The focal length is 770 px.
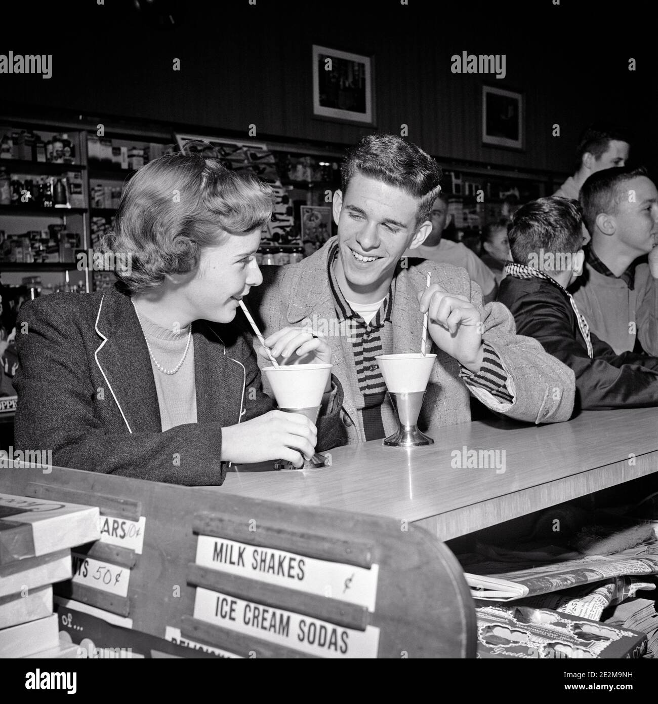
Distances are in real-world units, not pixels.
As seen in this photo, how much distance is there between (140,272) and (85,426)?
0.42 metres

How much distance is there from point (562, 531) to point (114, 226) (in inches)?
50.0

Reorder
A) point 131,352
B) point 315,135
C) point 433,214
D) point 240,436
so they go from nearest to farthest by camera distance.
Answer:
point 240,436 → point 131,352 → point 433,214 → point 315,135

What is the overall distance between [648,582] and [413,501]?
2.58 ft

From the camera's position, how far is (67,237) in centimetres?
573

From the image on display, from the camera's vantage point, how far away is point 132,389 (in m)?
1.61

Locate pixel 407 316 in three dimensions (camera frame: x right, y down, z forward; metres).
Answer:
(0.23, -0.10, 2.24)

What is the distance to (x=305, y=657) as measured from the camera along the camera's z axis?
0.90m

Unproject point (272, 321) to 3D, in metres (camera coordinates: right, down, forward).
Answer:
(-0.16, -0.09, 2.21)

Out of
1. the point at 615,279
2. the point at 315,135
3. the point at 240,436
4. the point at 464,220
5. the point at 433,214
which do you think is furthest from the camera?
the point at 464,220

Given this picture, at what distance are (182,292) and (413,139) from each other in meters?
6.45

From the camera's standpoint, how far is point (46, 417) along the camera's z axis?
1.39 meters

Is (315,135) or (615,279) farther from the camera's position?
(315,135)

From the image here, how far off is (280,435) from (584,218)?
8.36 feet

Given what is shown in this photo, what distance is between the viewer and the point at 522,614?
1.30 m

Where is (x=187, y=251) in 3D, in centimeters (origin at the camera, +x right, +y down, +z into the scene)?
(-30, -21, 166)

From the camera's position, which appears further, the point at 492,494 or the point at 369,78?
the point at 369,78

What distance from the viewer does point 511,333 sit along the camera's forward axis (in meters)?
2.19

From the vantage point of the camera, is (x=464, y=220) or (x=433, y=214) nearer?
(x=433, y=214)

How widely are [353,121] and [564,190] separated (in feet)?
10.2

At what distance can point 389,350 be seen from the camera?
226 centimetres

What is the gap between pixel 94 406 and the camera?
1558 millimetres
